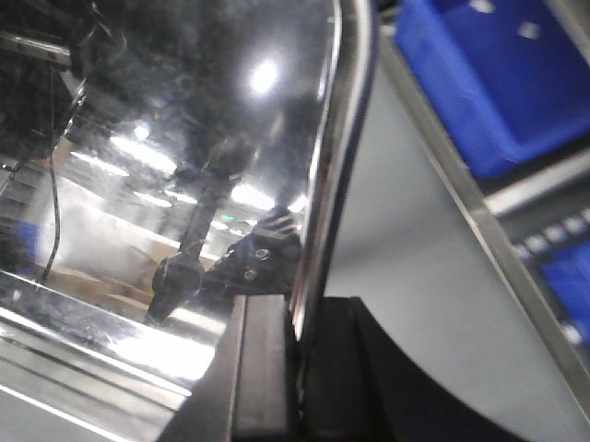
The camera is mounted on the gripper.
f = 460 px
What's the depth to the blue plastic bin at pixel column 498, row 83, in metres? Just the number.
0.905
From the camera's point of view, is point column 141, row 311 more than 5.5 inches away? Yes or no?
Yes
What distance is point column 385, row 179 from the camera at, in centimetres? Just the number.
103.2
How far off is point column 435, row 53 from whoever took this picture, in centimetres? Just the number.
85.2
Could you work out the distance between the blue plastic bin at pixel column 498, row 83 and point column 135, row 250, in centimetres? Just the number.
89.6
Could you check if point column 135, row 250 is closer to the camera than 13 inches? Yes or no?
Yes
